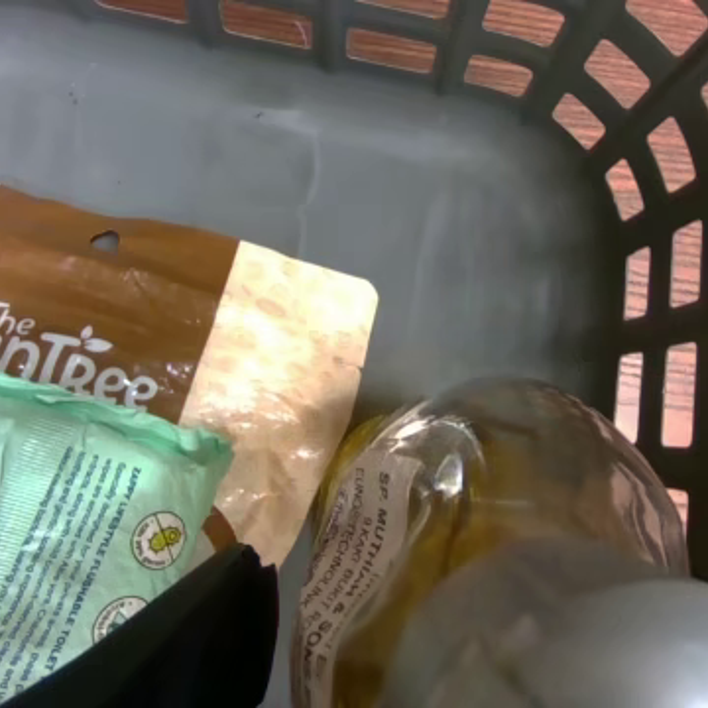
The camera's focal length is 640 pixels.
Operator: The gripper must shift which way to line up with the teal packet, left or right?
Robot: Left.
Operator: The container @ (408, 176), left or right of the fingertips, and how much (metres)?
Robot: Left: 0.008 m.
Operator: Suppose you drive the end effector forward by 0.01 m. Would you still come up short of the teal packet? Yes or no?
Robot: Yes.
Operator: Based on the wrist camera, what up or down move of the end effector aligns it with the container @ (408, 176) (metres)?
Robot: Up: 0.033 m.
